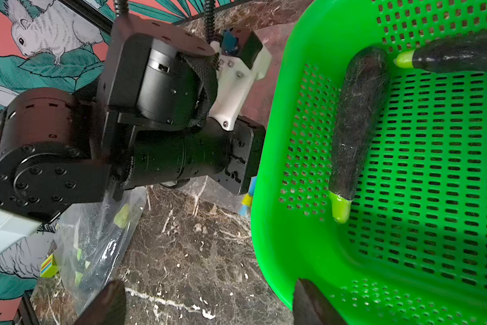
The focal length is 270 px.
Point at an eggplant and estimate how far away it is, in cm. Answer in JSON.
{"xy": [367, 78], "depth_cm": 26.0}
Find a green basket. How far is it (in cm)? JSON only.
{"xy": [439, 245], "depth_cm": 21.6}
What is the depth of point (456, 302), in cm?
19.7
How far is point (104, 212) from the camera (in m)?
0.513
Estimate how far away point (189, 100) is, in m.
0.173
